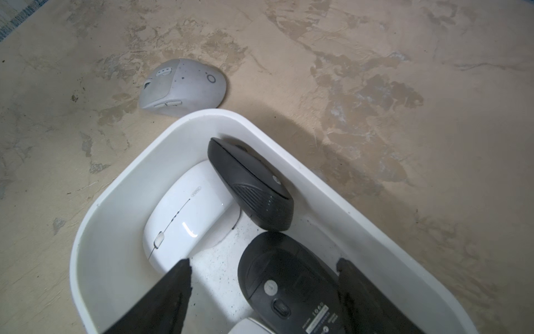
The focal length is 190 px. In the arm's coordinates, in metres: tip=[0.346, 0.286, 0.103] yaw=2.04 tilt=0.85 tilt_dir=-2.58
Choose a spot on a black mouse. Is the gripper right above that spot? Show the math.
Black mouse: at (289, 286)
Spot straight below the gripper: (272, 263)
Error right in the picture: about 0.013 m
Error up in the picture: about -0.014 m
Picture right, in the arm's axes = (cos(yaw), sin(yaw)) = (cos(2.04), sin(2.04)) = (-0.452, 0.892)
Picture up, in the arm's axes = (-sin(yaw), cos(yaw)) = (-0.892, -0.452)
Move = error right * picture right + error up * picture up = 0.013 * (-0.452, 0.892) + (-0.014) * (-0.892, -0.452) = (0.007, 0.018) m
Target = tip + move = (0.346, 0.286) + (0.007, 0.018) = (0.353, 0.304) m
Distance to move = sqrt(0.007^2 + 0.018^2) = 0.019 m
Lined up (within 0.02 m)? 0.019 < 0.02, so yes
